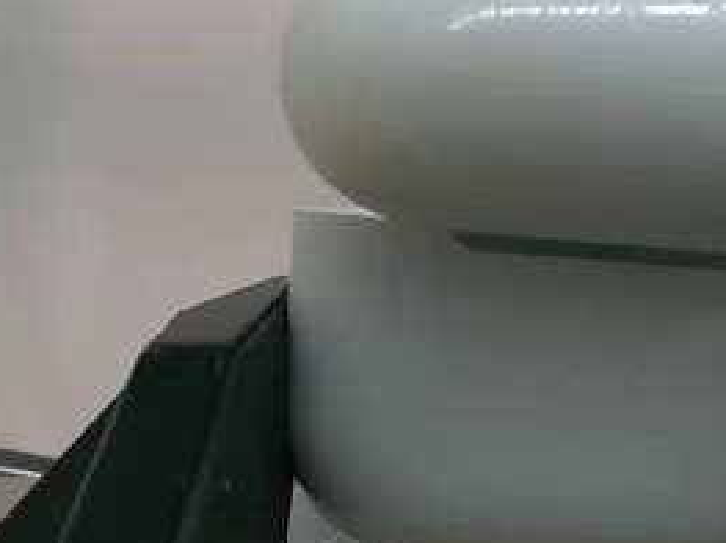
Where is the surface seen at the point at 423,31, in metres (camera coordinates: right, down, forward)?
(0.004, -0.016, 0.074)

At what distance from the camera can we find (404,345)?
0.298ft

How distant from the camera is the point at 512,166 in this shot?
75 millimetres

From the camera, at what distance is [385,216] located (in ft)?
0.278

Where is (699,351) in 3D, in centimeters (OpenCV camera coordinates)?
(2.8, 0.7, 8.7)

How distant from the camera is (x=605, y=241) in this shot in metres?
0.082

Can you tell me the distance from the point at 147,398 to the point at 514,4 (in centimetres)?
3.8

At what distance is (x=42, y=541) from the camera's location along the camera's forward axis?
0.221ft

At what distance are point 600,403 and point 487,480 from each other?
0.45 inches

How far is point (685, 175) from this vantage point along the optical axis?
7.4 centimetres

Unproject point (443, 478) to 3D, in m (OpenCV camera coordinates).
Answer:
(0.007, 0.017, 0.091)

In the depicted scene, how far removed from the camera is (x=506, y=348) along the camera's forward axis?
90 mm

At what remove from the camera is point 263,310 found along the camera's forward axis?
3.75 inches

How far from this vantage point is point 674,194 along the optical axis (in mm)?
75

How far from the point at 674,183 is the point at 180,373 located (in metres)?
0.038

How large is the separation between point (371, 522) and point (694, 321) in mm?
32
